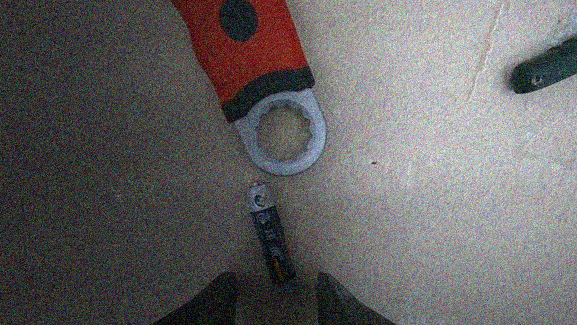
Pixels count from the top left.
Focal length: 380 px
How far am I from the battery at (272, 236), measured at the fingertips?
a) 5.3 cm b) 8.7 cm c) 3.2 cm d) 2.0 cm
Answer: d
